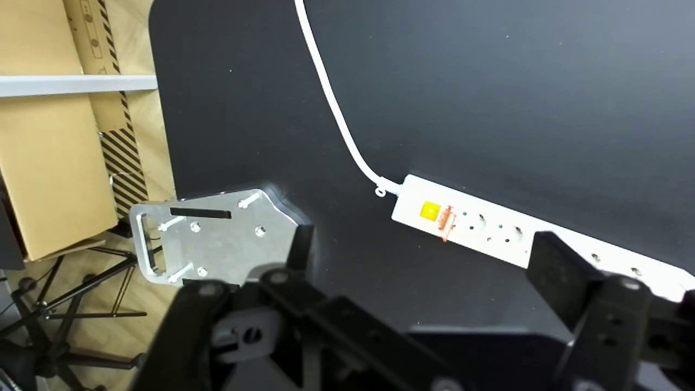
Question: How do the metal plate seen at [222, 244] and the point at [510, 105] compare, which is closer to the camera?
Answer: the point at [510, 105]

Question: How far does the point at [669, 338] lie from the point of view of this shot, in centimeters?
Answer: 11.2 centimeters

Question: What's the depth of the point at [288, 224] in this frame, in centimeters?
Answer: 52.2 centimeters

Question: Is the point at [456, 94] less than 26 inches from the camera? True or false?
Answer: true

